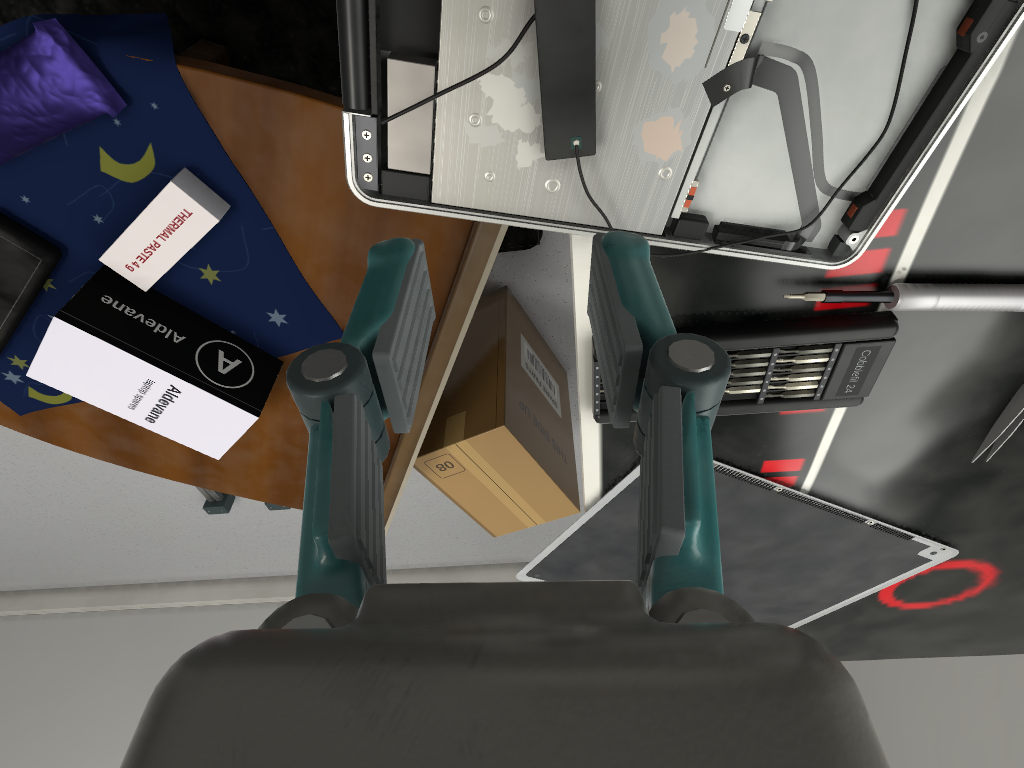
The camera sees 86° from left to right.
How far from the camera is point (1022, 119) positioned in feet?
0.743

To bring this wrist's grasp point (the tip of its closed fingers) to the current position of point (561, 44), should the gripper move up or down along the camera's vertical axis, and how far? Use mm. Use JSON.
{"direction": "up", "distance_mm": 94}

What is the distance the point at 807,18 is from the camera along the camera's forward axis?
0.192 m

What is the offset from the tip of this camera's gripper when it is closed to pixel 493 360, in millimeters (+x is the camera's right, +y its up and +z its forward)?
(-34, 25, 891)

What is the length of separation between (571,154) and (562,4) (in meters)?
0.048

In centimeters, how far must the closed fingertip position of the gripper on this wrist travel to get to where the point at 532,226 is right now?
11.3

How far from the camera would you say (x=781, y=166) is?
0.752 feet

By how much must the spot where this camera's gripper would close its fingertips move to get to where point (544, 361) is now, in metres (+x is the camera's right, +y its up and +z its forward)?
(0.073, 0.031, 1.088)

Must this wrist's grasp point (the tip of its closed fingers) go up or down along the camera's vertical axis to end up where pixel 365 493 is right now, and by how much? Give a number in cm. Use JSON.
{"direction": "down", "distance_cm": 3.7}

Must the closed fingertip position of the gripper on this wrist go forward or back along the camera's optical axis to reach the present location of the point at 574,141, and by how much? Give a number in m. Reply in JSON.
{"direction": "forward", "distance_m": 0.069}

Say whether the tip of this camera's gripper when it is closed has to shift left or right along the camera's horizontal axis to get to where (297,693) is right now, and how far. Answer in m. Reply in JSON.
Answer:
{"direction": "left", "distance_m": 0.019}

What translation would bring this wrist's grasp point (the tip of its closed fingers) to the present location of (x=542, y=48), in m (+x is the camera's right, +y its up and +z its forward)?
(0.011, 0.093, 0.048)

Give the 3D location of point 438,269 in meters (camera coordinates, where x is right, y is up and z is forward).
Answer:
(-0.073, 0.114, 0.547)

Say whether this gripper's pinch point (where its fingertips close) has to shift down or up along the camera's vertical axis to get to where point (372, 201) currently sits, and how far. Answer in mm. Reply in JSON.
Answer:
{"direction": "up", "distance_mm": 57}

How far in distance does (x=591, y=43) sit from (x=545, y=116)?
0.027 m

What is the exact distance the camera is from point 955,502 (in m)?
0.425

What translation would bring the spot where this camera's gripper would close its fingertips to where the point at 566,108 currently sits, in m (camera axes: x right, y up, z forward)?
(0.020, 0.080, 0.062)

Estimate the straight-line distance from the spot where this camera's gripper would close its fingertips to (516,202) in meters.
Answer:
0.112

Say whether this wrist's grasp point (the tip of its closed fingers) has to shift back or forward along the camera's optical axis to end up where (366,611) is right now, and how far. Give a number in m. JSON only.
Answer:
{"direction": "back", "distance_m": 0.074}

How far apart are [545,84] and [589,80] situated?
0.015 meters
